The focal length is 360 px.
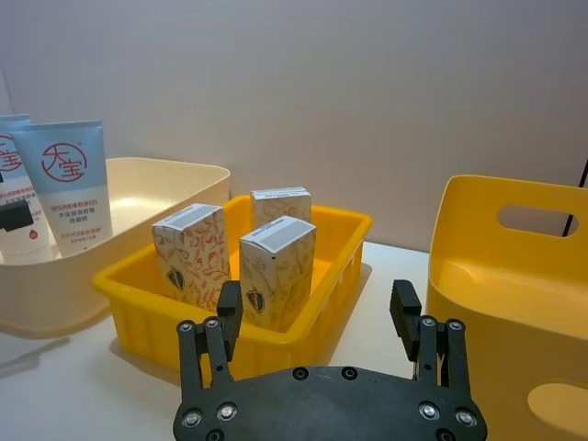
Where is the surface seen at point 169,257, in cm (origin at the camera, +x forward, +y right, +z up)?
(31.3, -11.0, -3.3)

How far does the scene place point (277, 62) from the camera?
486 millimetres

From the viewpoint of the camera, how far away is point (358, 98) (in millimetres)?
463

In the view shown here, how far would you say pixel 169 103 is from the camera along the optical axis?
0.579 meters

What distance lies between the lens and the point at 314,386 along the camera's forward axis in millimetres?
114

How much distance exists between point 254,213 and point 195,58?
0.297 m

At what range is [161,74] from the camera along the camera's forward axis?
0.565m

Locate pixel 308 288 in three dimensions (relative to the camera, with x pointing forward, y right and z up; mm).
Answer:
(328, 11, -61)

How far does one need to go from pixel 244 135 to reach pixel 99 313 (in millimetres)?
317

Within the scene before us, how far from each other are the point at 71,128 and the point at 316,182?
1.016 feet

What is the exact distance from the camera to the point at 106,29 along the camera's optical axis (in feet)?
1.884

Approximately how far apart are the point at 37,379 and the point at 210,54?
443 millimetres

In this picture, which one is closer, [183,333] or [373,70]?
[183,333]

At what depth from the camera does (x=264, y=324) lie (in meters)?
0.295

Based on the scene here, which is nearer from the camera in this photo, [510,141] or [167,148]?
[510,141]

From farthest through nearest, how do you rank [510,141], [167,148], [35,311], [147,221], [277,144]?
1. [167,148]
2. [277,144]
3. [510,141]
4. [147,221]
5. [35,311]

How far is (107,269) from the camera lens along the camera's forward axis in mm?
298

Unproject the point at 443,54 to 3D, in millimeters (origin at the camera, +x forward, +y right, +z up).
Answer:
(410, 169, 190)

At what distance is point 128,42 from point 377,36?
1.289 feet

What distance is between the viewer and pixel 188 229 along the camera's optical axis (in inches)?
11.95

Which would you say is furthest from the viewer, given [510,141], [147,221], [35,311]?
[510,141]

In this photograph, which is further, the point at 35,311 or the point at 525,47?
the point at 525,47

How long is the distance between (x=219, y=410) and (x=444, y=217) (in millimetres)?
366
